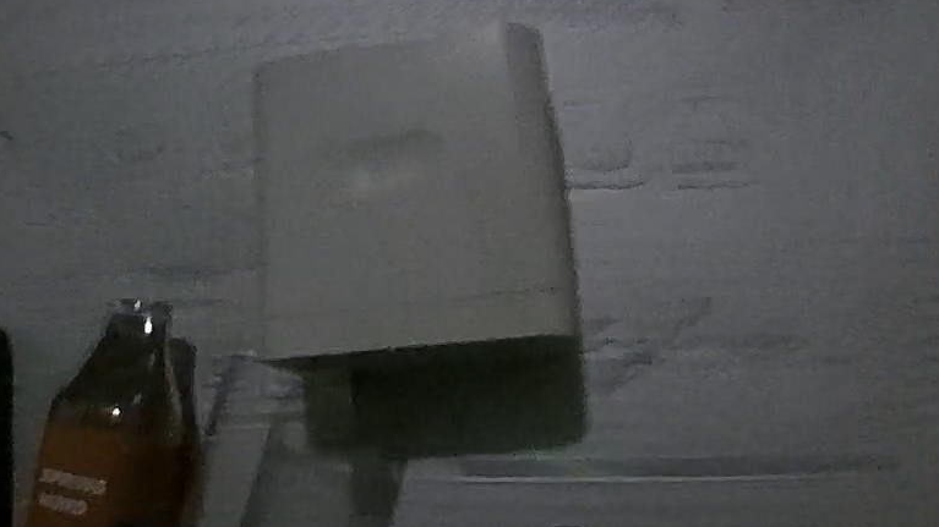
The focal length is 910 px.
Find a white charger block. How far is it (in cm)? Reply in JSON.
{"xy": [410, 202], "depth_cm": 14.9}
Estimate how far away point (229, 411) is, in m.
0.18
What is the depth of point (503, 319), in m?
0.14
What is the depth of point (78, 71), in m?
0.20
